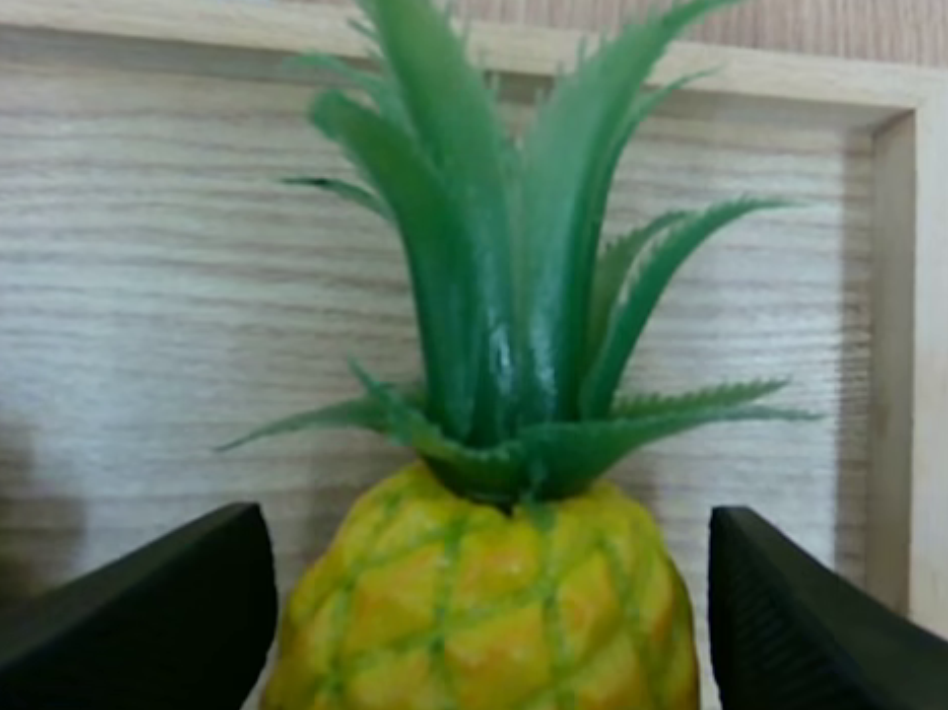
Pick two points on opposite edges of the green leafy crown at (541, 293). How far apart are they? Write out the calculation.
True size: about 5.3 cm
Endpoints: (510, 503), (574, 72)
Size in the image = sqrt((574 - 510)^2 + (503 - 72)^2) = 436 px
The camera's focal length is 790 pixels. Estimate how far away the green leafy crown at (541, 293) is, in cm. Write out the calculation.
Depth = focal length * true size / size in the image = 790 * 5.3 / 436 = 9.6 cm
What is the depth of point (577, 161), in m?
0.10
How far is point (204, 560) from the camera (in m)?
0.10
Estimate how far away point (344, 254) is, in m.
0.14
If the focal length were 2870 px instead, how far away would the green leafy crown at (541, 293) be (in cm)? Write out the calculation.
Depth = focal length * true size / size in the image = 2870 * 5.3 / 436 = 34.9 cm
